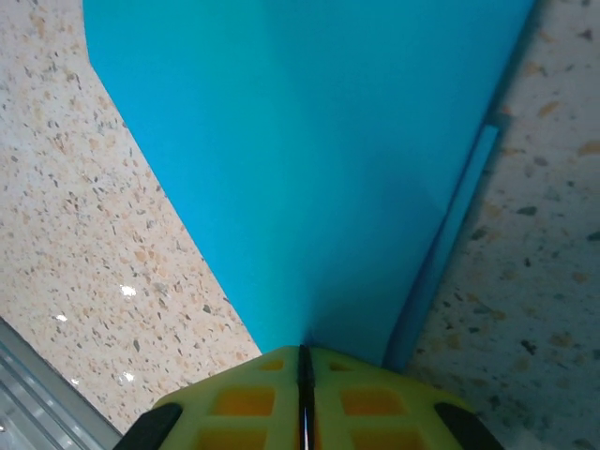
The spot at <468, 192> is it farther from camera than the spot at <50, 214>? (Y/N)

N

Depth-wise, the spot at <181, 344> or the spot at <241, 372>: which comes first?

The spot at <241, 372>

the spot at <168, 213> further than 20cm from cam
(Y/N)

N

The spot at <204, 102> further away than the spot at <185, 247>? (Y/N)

N

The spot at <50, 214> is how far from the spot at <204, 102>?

~10.0cm

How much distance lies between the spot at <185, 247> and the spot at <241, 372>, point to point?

~4.5cm

